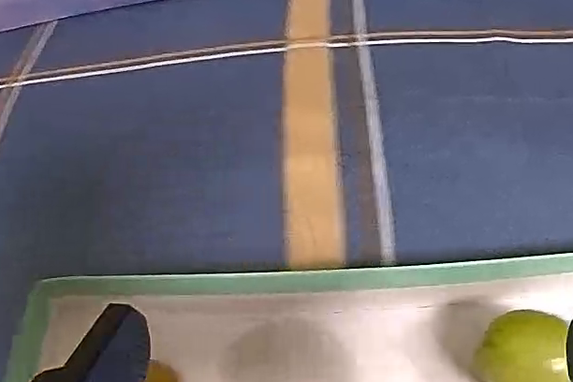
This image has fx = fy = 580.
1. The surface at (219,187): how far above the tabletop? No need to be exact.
Relative to the tabletop, the height of the surface at (219,187) is 0 in.
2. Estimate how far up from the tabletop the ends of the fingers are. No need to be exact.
The tool tip's height over the tabletop is 4 in.
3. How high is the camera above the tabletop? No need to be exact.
The camera is 9 in above the tabletop.
